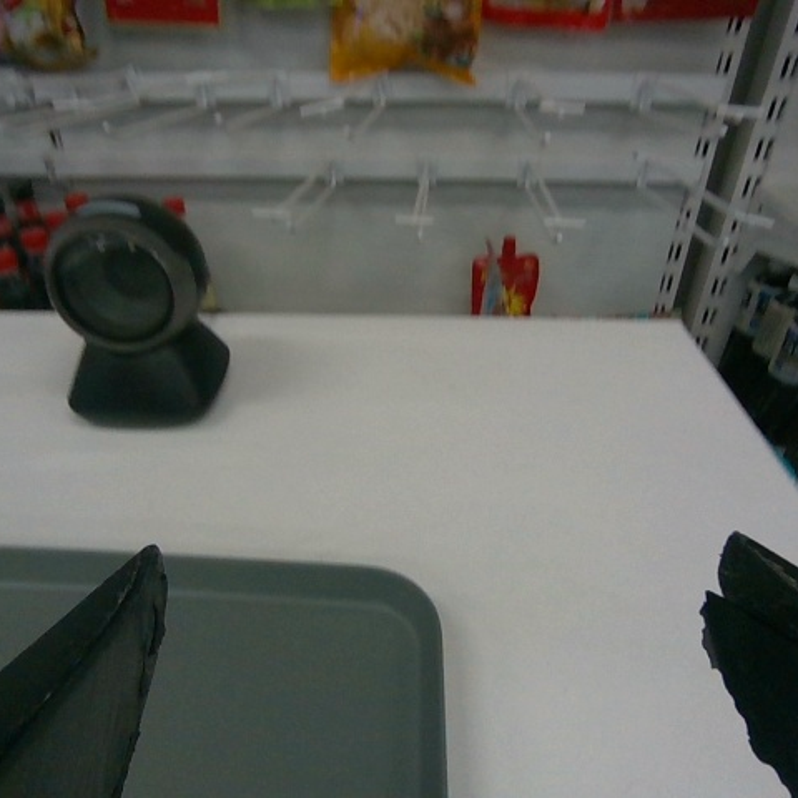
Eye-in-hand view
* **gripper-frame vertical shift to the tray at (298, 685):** down by 6.7 inches
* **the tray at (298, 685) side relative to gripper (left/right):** left
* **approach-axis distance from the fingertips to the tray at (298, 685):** 4.2 inches
